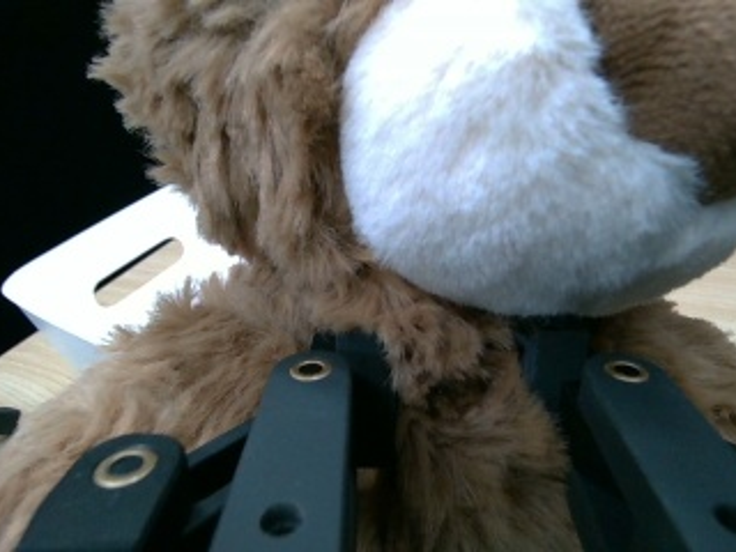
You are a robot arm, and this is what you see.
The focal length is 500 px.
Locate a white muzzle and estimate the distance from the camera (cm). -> column 509, row 148, 6 centimeters
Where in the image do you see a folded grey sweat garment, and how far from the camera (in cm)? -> Not found
